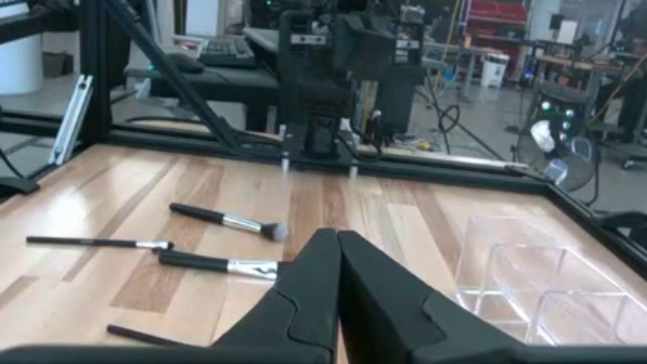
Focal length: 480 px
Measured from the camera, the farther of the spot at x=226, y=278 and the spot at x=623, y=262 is the spot at x=623, y=262.
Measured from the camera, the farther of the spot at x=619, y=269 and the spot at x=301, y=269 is the spot at x=619, y=269.
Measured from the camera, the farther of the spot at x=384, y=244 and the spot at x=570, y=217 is the spot at x=570, y=217.
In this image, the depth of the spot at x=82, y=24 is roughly 0.669 metres.
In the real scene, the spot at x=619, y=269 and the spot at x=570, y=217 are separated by 0.146 metres, point to point.
